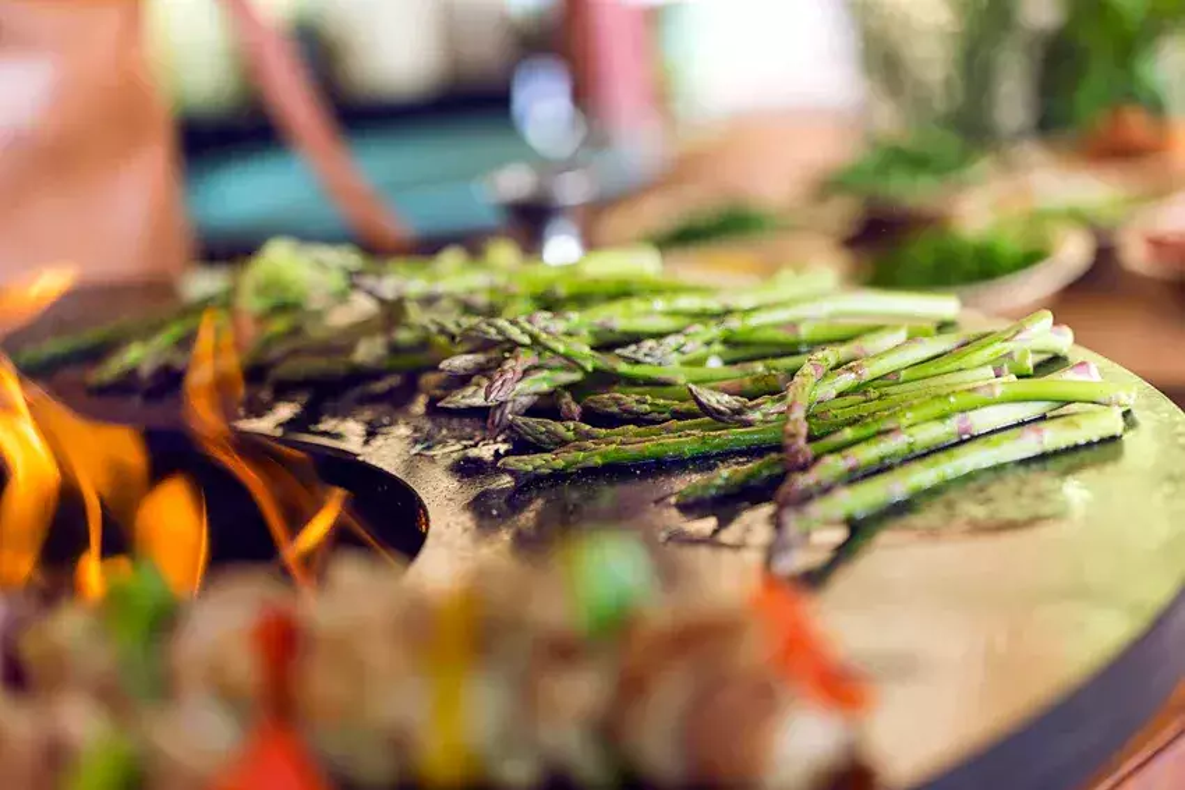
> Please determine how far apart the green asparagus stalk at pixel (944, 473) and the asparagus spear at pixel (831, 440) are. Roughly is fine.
3 centimeters
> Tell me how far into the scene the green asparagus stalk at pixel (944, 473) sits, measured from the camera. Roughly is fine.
44 centimeters
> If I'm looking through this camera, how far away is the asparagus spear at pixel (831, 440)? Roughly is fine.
44 centimeters
